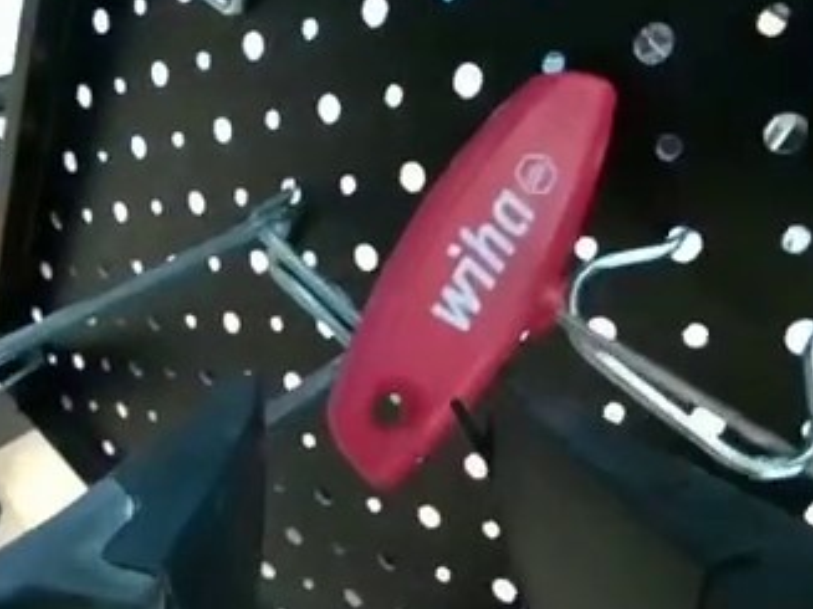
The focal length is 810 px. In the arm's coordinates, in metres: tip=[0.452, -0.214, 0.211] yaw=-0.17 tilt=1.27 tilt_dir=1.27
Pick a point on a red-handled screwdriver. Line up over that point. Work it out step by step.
Red-handled screwdriver: at (478, 279)
Where the gripper would land: below the picture
Gap right in the picture ≈ 0.014 m
Gap up in the picture ≈ 0.023 m
Picture right, in the arm's axes = (cos(yaw), sin(yaw)) = (cos(-0.17), sin(-0.17)) = (0.986, -0.169)
Picture up, in the arm's axes = (-sin(yaw), cos(yaw)) = (0.169, 0.986)
Move = gap right × picture right + gap up × picture up = 0.014 × (0.986, -0.169) + 0.023 × (0.169, 0.986) = (0.018, 0.020) m
Target = tip + move = (0.452, -0.214) + (0.018, 0.020) = (0.470, -0.194) m
Length of the move = √(0.018² + 0.020²) = 0.027 m
Lined up before moving (within 0.02 m)? 0.027 ≥ 0.02, so no
